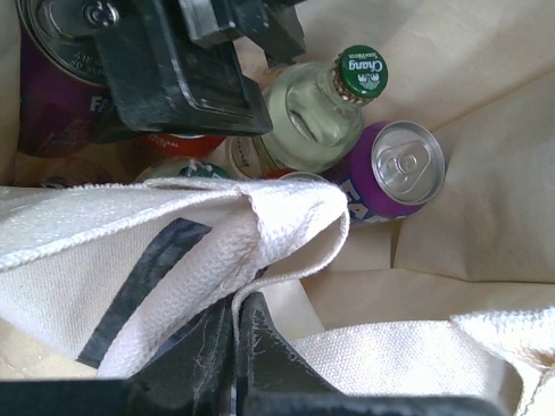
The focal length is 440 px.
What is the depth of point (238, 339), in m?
0.102
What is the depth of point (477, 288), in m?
0.305
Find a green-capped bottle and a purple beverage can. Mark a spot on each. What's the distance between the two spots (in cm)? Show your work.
Green-capped bottle: at (316, 101), depth ≈ 24.5 cm
Purple beverage can: at (391, 173), depth ≈ 28.0 cm
Difference in the image plane ≈ 6.3 cm
Depth difference = 28.0 − 24.5 = 3.5 cm
Total distance = √(difference in the image plane² + depth difference²) = √(6.3² + 3.5²) = 7.2 cm
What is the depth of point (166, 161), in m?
0.244
